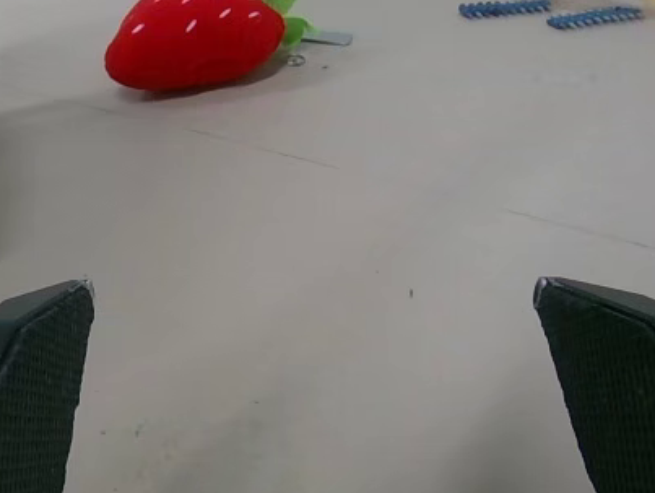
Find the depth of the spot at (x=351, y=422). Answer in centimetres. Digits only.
17.8

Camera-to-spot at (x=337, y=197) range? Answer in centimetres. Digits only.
27.2

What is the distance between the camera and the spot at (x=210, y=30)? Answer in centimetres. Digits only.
34.7

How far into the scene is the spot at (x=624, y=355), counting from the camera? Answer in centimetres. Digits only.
8.3

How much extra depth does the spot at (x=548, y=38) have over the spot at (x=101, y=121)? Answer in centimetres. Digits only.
8.2

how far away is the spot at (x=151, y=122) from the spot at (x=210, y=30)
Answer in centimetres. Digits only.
6.3

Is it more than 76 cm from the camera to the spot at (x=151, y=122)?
No

